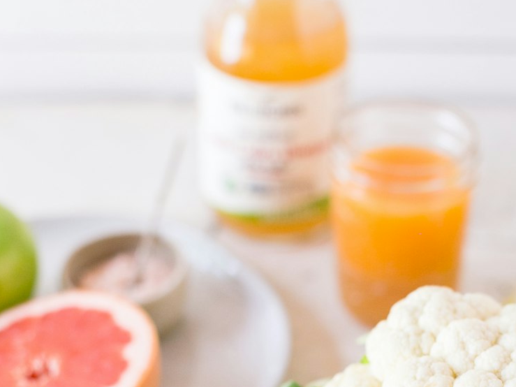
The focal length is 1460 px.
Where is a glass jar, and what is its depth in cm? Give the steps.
Position in the image: (399, 200)
Opposite edges: (376, 322), (417, 104)
Size in pixels = √((417 - 376)² + (322 - 104)²) = 222 px
Actual size ≈ 13.0 cm
Depth = focal length × actual size / size in pixels = 1460 × 13.0 / 222 = 85.5 cm
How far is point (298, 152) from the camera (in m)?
0.891
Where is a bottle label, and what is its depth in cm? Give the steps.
Position in the image: (266, 142)
Opposite edges: (226, 211), (338, 68)
Size in pixels = √((338 - 226)² + (211 - 68)²) = 182 px
Actual size ≈ 11.1 cm
Depth = focal length × actual size / size in pixels = 1460 × 11.1 / 182 = 89.0 cm
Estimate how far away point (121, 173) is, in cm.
100.5
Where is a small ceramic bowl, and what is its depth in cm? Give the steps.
Position in the image: (153, 301)
Opposite edges: (77, 249), (186, 298)
Size in pixels = √((186 - 77)² + (298 - 249)²) = 120 px
Actual size ≈ 7.0 cm
Depth = focal length × actual size / size in pixels = 1460 × 7.0 / 120 = 85.2 cm
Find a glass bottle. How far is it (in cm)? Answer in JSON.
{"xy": [271, 82], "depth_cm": 87.7}
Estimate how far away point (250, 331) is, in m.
0.871
